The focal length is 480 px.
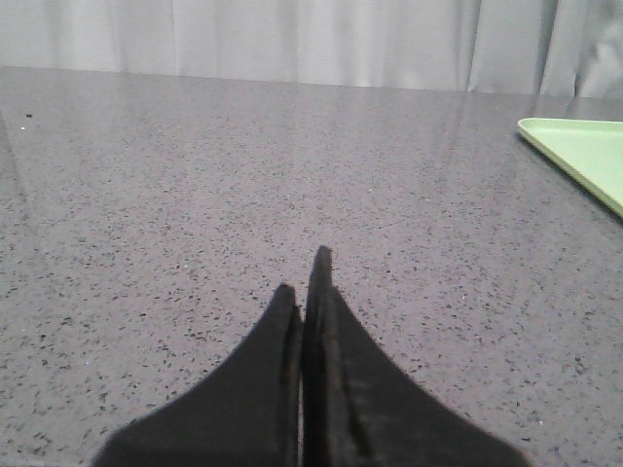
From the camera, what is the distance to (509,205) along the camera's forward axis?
0.360 meters

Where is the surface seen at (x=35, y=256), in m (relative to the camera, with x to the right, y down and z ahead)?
(-0.156, 0.025, 0.271)

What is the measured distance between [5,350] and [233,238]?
131 mm

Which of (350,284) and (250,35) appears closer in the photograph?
(350,284)

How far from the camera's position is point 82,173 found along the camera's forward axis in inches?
14.91

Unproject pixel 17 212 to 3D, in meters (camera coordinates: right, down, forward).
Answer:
(-0.194, 0.000, 0.316)

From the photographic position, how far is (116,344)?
211 mm

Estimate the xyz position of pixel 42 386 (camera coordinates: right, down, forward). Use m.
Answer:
(-0.106, 0.069, 0.189)

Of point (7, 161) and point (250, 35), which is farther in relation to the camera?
point (250, 35)

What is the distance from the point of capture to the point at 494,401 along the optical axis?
193 millimetres

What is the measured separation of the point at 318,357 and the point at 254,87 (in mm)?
636

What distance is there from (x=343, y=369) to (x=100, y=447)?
130 millimetres

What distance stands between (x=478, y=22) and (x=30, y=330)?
2.215ft

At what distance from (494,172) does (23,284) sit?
1.184 feet

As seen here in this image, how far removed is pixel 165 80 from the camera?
70.0 cm

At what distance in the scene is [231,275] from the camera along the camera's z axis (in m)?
0.262

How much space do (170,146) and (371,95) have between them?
0.335 metres

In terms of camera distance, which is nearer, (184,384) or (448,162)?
(184,384)

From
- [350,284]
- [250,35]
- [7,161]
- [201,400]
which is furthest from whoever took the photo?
[250,35]

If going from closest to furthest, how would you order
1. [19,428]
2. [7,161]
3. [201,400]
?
1. [201,400]
2. [19,428]
3. [7,161]

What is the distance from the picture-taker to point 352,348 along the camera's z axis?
0.087m

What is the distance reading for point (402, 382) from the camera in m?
0.077

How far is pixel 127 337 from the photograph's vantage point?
21.6 centimetres
